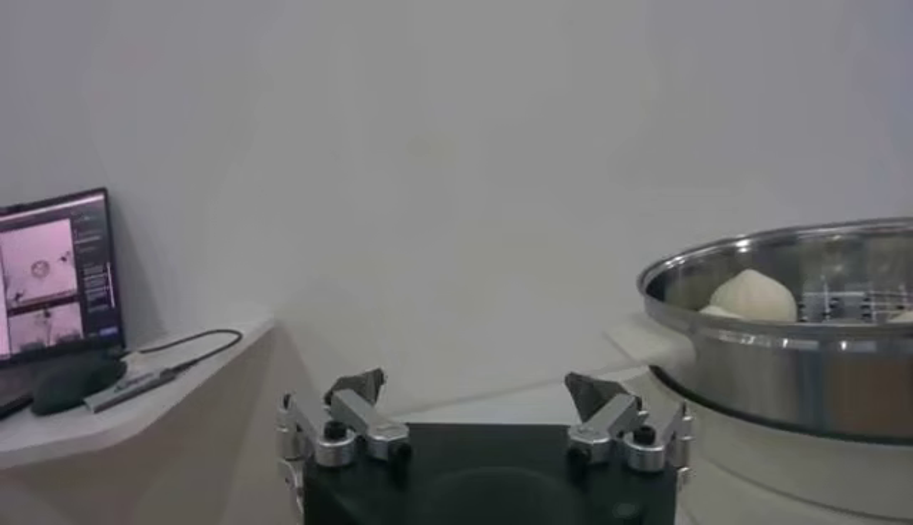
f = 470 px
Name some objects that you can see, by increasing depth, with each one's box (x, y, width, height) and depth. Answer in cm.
1. stainless steel steamer: [638, 218, 275, 226]; 27.2 cm
2. white steamed bun: [710, 270, 87, 52]; 45.7 cm
3. black computer mouse: [31, 357, 96, 58]; 49.3 cm
4. laptop: [0, 188, 126, 230]; 72.1 cm

